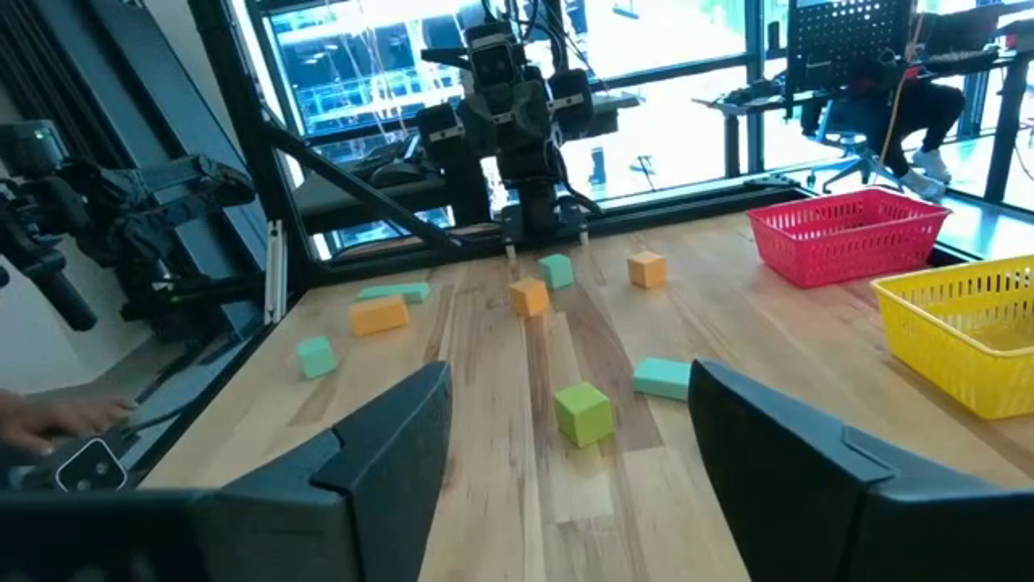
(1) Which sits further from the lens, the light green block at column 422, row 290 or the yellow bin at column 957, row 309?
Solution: The light green block.
